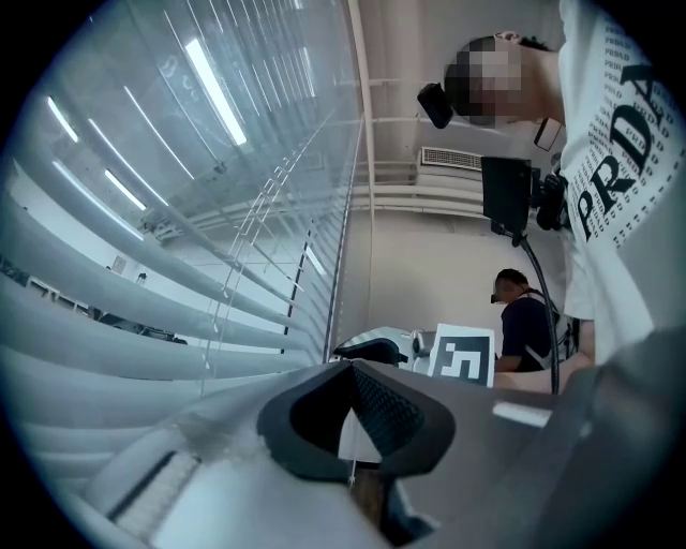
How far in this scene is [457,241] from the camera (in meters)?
1.48

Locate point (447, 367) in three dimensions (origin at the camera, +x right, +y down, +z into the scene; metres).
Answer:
(0.096, 0.086, 0.124)

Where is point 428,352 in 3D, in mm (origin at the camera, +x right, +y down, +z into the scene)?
(90, 83, 155)

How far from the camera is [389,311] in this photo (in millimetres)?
1275

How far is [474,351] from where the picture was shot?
4.70 inches

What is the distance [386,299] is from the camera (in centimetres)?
131.8

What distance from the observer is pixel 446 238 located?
4.946 feet

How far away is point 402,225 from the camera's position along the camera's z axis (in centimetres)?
163.7

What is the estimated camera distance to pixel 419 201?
137.7 cm

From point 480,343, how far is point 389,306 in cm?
121.0

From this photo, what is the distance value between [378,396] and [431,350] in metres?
0.12

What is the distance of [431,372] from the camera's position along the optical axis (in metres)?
0.13

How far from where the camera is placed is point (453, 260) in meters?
1.40

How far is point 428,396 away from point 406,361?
14.2 cm

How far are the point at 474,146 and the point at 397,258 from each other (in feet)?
4.96

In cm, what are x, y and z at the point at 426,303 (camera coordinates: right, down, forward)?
(67.6, 23.6, 126.0)

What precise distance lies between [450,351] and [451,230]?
73.27 inches
